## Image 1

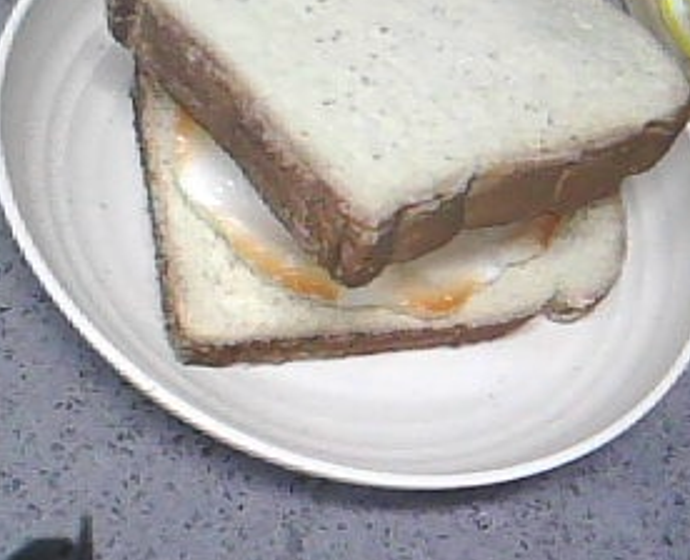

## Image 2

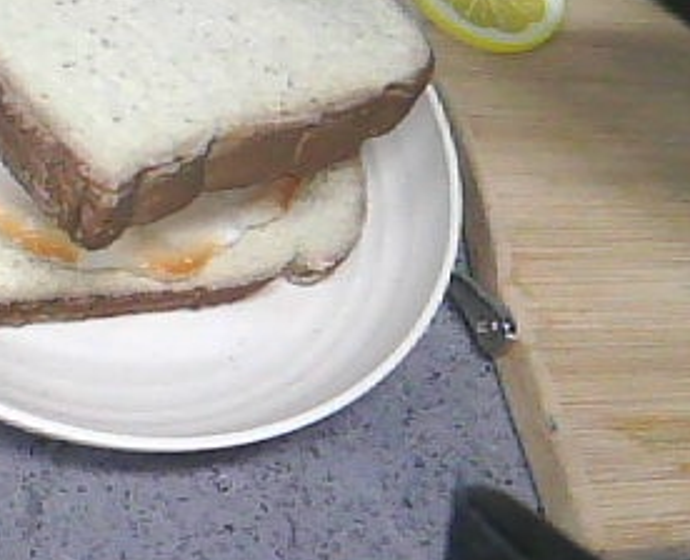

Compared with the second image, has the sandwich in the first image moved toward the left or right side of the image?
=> right
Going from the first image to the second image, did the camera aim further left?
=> no
